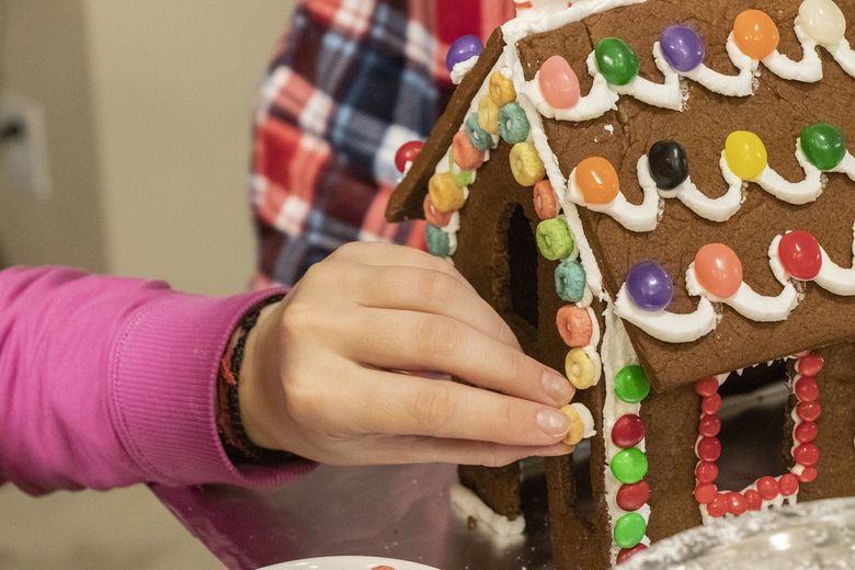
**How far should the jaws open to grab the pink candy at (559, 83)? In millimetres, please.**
13 mm

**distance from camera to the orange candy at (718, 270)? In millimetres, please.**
578 mm

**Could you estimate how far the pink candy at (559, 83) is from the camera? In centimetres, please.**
58.3 cm

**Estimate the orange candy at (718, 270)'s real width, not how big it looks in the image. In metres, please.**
0.015 m

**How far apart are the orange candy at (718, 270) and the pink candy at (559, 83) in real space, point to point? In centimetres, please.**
8.0 cm

